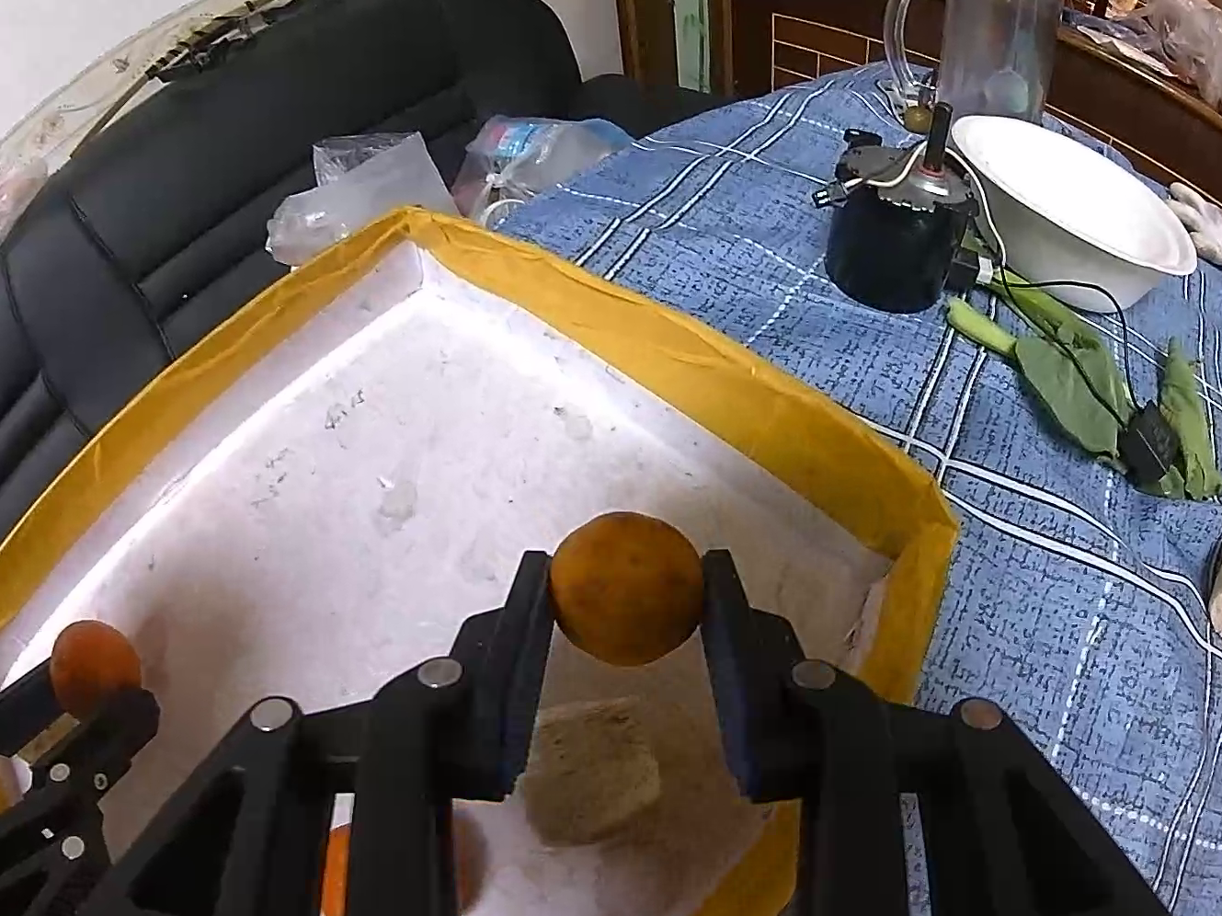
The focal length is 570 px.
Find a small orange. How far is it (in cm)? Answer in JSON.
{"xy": [626, 581], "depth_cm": 10.0}
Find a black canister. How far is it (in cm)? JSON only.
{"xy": [896, 236], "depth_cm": 17.5}
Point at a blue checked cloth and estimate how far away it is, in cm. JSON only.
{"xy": [1030, 581], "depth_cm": 12.8}
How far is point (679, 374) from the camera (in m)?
0.15
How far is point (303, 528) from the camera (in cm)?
15.1
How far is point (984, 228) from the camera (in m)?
0.18
